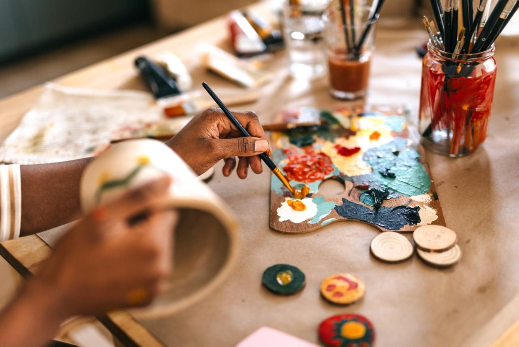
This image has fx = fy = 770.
(1) Need the farther of the paintbrush at pixel <262, 155> and the drinking glass with brown liquid at pixel <349, 50> from the camera. Tell me briefly.
Solution: the drinking glass with brown liquid
(2) Of the two, the wooden artist palette and the white ceramic pot, which is closest to the camera? Tell me briefly.
Solution: The white ceramic pot is closer to the camera.
(3) How wide is the drinking glass with brown liquid at pixel <349, 50> where the fingers would close on it? (Unit: millimetres) Roughly is fine. Tell me briefly.
Solution: About 66 mm, judging by the image.
(4) Let's figure out how wide the white ceramic pot is. (Unit: millimetres) Roughly is fine. Tell me briefly.
Solution: I'd say 133 mm.
